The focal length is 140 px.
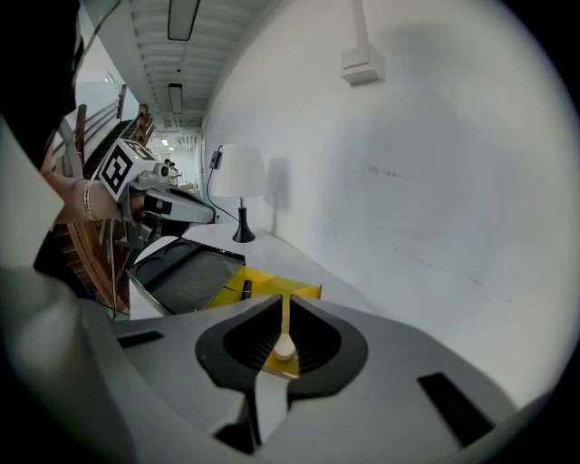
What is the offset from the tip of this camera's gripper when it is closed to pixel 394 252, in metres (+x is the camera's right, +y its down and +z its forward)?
(0.245, 0.000, 0.153)

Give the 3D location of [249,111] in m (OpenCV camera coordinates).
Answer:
(-0.239, -0.719, 0.659)

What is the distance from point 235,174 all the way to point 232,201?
829 millimetres

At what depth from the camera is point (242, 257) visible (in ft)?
1.111

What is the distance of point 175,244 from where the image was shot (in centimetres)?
34.5

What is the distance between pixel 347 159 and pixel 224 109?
1.556 m

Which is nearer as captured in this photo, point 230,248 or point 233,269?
point 233,269

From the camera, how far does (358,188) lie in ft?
1.003

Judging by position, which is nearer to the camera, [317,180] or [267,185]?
[317,180]

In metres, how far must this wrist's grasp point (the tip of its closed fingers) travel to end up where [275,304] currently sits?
0.012

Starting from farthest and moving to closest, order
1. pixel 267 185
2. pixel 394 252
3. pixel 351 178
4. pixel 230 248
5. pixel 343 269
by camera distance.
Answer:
pixel 267 185 → pixel 230 248 → pixel 343 269 → pixel 351 178 → pixel 394 252

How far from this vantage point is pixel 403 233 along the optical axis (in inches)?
9.43

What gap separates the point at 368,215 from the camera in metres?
0.299

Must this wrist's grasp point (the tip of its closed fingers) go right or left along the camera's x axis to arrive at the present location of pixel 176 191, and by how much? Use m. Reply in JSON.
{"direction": "left", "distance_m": 0.185}

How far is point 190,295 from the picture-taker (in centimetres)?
22.1

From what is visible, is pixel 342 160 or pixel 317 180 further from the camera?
pixel 317 180

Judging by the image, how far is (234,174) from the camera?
0.397m

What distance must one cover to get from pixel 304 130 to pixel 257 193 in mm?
266

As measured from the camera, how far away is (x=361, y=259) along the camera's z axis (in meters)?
0.331

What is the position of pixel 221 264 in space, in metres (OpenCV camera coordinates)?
(-0.172, 0.090, 0.322)

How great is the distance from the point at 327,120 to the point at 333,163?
0.131 m

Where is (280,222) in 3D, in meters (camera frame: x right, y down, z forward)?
(-0.037, -0.029, 0.600)

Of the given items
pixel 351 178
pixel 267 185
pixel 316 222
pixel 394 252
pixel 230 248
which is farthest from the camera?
pixel 267 185

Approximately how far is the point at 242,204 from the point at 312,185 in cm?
28.4

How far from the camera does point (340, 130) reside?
0.301 m

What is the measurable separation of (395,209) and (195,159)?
5.081m

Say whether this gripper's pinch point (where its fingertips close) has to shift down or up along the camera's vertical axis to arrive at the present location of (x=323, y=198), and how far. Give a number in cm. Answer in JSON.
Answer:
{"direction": "up", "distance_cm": 14.4}
